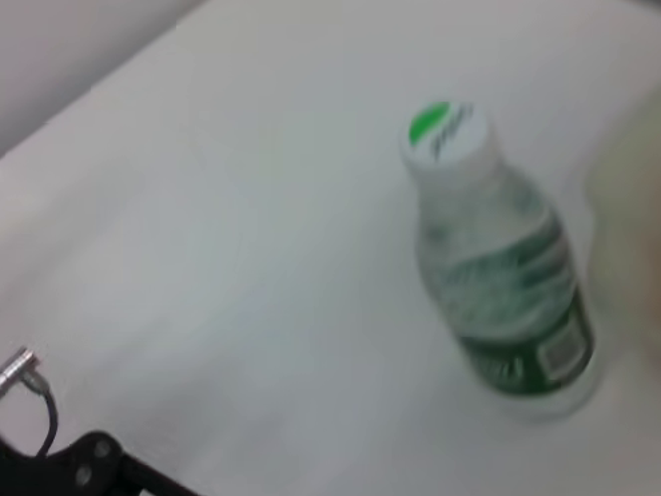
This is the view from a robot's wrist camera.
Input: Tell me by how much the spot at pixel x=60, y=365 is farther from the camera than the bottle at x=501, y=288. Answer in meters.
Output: 0.224
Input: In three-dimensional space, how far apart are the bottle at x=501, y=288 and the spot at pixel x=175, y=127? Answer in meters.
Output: 0.389
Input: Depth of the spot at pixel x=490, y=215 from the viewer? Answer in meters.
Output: 0.281
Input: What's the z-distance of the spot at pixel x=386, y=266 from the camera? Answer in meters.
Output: 0.469
